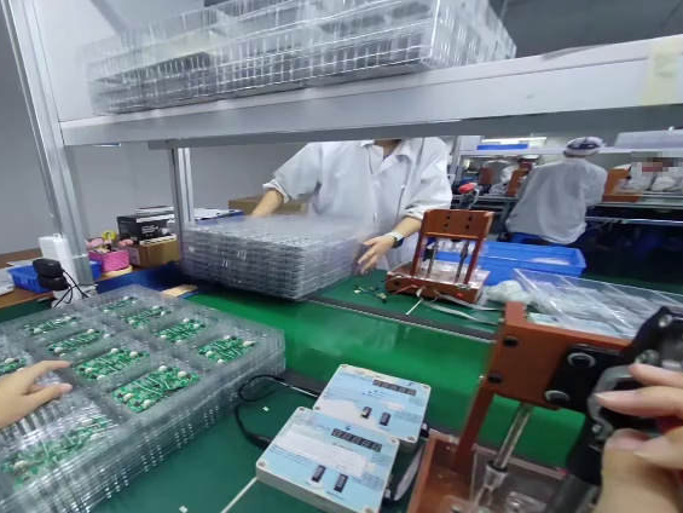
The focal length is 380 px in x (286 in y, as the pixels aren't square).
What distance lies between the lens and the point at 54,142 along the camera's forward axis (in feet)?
2.025

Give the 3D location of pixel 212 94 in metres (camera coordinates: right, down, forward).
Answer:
(-0.161, -0.264, 0.456)

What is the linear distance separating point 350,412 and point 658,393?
13.56 inches

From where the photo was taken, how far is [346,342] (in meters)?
1.462

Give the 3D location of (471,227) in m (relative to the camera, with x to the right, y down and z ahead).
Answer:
(0.269, -0.081, 0.994)

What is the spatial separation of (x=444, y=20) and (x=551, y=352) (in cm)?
34.7

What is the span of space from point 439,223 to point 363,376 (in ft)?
1.911

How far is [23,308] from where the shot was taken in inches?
28.11

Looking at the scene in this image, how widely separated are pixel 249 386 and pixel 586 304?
0.828 metres

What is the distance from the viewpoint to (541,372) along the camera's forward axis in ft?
0.961

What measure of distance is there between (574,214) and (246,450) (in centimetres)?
421.9

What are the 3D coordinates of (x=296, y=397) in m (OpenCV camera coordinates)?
(-0.065, 0.264, 0.521)

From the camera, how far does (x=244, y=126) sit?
1.613ft

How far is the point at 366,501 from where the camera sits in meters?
0.343

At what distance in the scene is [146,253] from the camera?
1.052 meters

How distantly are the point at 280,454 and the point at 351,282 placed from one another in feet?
2.377

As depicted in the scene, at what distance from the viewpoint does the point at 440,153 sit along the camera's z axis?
128.5cm

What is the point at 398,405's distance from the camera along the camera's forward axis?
0.490 metres
